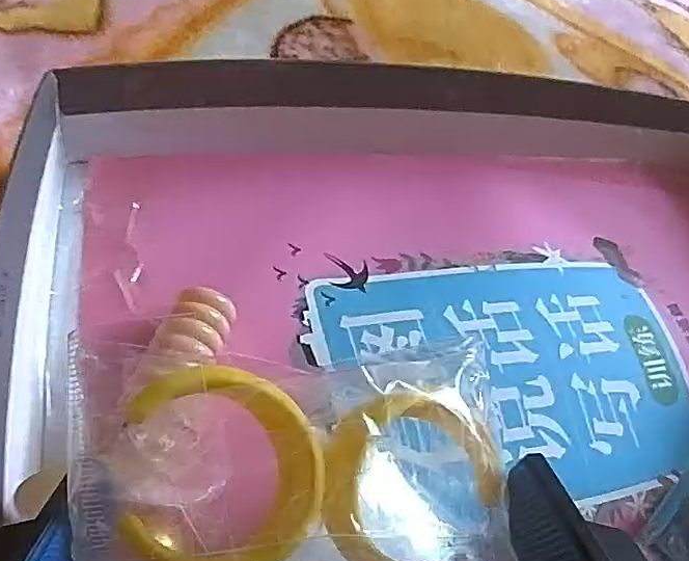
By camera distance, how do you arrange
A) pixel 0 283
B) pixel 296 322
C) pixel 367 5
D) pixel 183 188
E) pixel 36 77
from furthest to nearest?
1. pixel 367 5
2. pixel 36 77
3. pixel 183 188
4. pixel 296 322
5. pixel 0 283

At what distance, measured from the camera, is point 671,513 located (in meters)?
0.137

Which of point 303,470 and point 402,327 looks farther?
point 402,327

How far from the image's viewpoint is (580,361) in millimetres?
189

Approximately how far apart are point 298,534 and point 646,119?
248 millimetres

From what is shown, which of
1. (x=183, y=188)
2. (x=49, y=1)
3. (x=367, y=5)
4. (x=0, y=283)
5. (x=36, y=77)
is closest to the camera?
(x=0, y=283)

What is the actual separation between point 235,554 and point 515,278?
0.468 feet

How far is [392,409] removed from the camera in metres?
0.114

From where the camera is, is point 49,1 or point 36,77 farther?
point 49,1

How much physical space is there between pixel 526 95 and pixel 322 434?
185mm

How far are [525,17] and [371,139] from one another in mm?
204

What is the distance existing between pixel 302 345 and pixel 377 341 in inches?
0.83

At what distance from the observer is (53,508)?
8.8cm

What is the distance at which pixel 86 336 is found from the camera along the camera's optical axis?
0.547 ft

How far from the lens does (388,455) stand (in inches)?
4.31

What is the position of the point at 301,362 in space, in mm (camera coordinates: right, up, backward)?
(-12, -22, -174)

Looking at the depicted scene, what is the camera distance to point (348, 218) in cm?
21.5

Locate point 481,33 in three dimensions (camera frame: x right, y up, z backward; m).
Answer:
(0.077, 0.137, -0.333)

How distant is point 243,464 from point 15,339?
0.075m

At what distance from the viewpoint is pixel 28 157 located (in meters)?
0.165

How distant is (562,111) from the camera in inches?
9.82

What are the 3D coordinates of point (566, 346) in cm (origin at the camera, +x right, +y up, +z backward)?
(6.9, -2.0, -19.1)

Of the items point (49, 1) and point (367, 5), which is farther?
point (367, 5)
